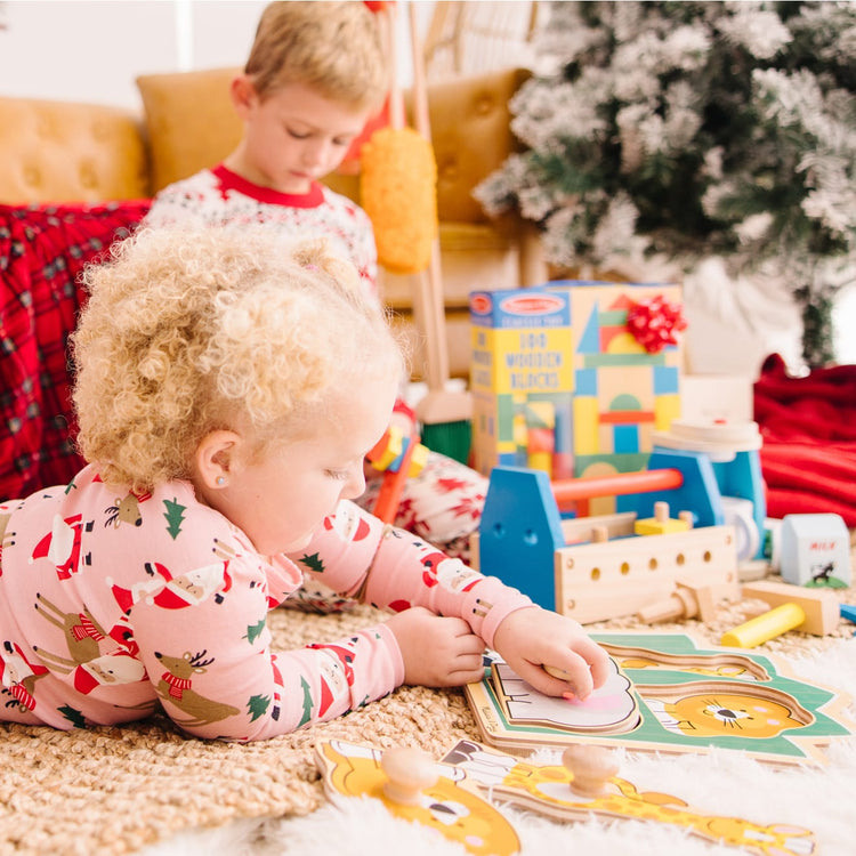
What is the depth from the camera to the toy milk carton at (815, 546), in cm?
102.8
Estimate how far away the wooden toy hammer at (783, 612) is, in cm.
87.8
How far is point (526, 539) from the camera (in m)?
0.932
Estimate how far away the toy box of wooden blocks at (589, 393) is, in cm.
123.7
